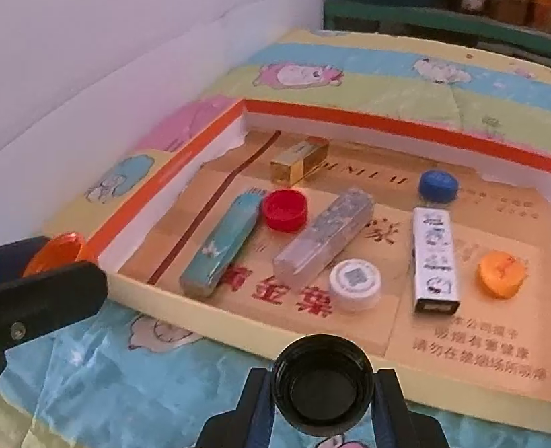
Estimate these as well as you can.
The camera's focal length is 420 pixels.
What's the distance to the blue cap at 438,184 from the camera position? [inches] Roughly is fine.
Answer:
11 in.
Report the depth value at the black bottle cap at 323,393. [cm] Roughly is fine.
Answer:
11 cm.
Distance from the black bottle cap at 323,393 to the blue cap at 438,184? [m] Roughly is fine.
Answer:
0.22 m.
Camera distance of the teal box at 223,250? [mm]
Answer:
250 mm.
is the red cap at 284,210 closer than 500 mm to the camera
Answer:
Yes.
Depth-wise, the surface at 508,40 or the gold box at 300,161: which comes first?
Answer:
The gold box at 300,161.
